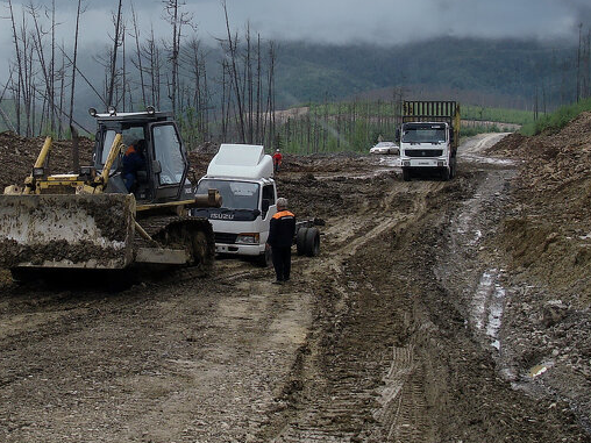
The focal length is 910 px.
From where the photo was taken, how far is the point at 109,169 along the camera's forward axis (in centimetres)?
1455

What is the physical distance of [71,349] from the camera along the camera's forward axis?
33.2 ft

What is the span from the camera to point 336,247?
21.6 meters

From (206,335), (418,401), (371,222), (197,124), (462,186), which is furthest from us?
(197,124)

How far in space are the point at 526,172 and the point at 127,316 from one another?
28.0 m

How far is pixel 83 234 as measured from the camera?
13.2 m

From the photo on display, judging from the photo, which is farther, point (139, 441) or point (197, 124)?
point (197, 124)

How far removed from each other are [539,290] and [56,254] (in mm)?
7668

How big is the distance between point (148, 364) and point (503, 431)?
364 centimetres

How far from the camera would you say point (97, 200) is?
13.2m

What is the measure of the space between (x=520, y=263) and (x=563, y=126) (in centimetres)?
5063

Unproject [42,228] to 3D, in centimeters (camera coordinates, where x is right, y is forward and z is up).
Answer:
(-377, 1319, -11)

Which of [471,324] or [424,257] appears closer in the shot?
[471,324]

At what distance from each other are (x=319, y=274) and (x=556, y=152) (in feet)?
91.9

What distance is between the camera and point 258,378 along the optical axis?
377 inches

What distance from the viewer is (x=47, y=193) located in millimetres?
13820

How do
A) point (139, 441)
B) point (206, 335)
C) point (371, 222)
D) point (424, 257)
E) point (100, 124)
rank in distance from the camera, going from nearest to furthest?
point (139, 441)
point (206, 335)
point (100, 124)
point (424, 257)
point (371, 222)

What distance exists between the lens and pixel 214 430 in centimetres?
761

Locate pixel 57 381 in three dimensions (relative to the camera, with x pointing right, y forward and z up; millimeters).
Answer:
(-2323, 8704, -1576)

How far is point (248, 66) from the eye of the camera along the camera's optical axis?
58613 millimetres

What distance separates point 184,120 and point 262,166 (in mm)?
47839

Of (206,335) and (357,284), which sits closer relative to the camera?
(206,335)

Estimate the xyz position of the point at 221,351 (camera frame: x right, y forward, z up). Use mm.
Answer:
(-871, 10638, -1522)
